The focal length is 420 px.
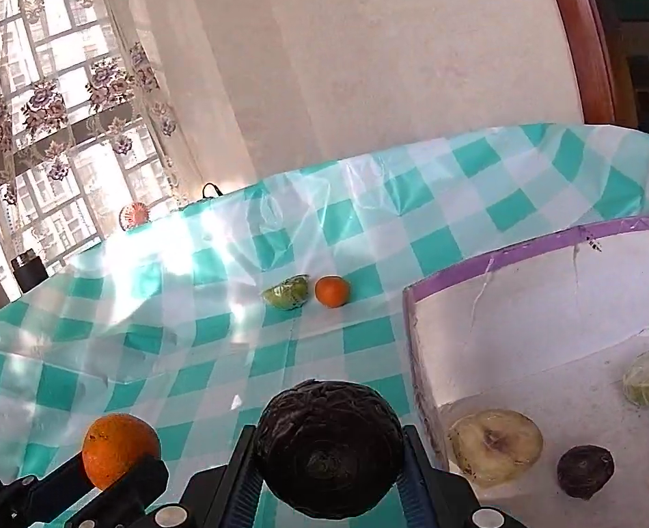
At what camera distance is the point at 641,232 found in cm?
27.5

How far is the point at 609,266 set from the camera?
29.2cm

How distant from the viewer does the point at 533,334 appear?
0.308 m

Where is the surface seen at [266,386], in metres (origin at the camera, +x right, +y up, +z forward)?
(-0.062, -0.128, 0.429)

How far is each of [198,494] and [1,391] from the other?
516 millimetres

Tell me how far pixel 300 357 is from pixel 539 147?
0.422 m

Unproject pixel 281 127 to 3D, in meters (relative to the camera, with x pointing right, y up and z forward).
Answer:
(-0.118, 0.384, 1.135)

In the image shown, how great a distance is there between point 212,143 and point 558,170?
0.991 meters

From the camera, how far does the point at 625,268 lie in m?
0.291

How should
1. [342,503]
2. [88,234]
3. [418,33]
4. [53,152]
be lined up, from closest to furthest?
[342,503], [418,33], [53,152], [88,234]

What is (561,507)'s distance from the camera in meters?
0.201

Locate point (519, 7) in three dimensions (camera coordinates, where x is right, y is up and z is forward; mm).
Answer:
(351, 495, 618)

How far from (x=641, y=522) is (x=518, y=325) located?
17.9 cm

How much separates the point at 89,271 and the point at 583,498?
750 mm

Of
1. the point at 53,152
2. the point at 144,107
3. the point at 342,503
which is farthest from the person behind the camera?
the point at 144,107

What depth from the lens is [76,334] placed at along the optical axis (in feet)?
1.743

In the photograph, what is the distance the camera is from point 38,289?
0.554 meters

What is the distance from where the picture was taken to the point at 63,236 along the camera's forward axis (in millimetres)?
1344

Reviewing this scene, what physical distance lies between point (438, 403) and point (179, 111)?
1.250m

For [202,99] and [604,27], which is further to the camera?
[202,99]

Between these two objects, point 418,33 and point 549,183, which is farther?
point 418,33

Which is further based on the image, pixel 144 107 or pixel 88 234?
pixel 88 234

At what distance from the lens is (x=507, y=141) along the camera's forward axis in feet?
1.798
